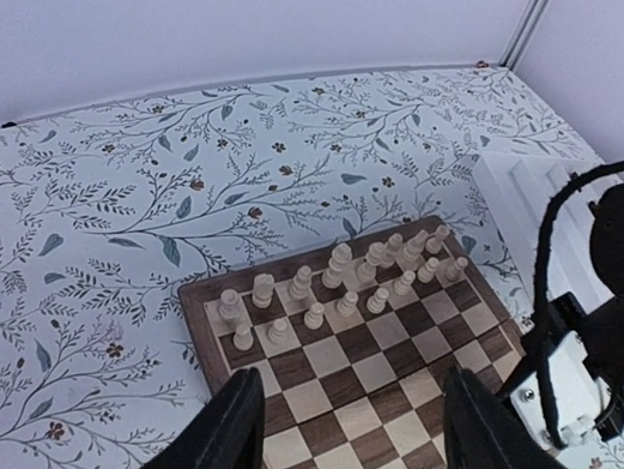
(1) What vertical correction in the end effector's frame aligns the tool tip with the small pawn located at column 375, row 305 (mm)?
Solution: Down: 160 mm.
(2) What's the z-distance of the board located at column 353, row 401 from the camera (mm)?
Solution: Roughly 290 mm.
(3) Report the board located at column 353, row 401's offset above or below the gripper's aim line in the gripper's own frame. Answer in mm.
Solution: Down: 193 mm.
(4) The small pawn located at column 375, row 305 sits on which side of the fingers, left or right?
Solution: Right.
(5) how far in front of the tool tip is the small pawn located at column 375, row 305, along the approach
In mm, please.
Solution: Roughly 204 mm.
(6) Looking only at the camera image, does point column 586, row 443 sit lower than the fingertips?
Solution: Yes.
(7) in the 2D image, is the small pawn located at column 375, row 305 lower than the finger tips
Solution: No.
